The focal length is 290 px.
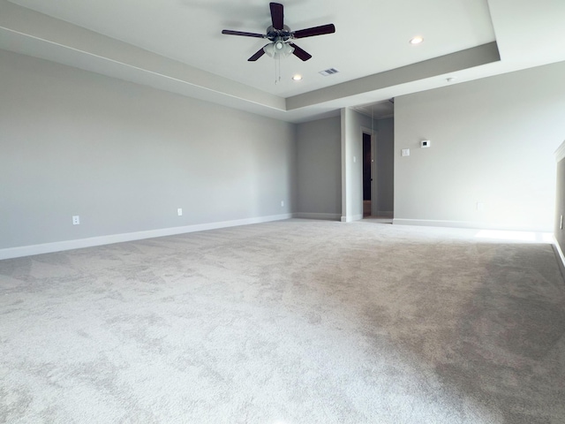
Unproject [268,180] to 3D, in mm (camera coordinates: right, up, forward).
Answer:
(-323, 739, 6902)

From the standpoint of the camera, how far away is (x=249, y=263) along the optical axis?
2910 millimetres

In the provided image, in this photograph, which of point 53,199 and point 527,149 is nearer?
point 53,199

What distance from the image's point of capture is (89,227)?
407 cm

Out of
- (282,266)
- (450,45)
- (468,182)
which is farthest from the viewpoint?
(468,182)

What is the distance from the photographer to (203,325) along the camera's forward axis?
5.25 feet

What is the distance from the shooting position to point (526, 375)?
3.67 ft

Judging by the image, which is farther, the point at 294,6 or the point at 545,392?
the point at 294,6

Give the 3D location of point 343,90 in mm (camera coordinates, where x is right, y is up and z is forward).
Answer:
(1128, 2232, 5383)

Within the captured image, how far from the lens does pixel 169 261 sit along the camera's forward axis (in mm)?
3100

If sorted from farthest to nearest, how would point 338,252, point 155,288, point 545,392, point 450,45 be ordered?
point 450,45 → point 338,252 → point 155,288 → point 545,392

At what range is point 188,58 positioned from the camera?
429 cm

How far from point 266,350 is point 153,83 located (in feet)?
14.9

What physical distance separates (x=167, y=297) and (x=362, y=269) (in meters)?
1.63

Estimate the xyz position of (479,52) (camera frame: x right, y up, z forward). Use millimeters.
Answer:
(2749, 2220, 4078)

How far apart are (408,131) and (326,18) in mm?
2942

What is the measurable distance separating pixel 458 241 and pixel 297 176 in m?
4.50

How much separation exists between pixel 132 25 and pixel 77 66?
3.66ft

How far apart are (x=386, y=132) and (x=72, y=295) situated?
7.23 metres

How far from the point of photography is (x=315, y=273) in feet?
8.37

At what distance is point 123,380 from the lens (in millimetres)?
1146

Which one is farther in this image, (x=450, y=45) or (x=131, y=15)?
(x=450, y=45)

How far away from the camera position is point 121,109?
438cm
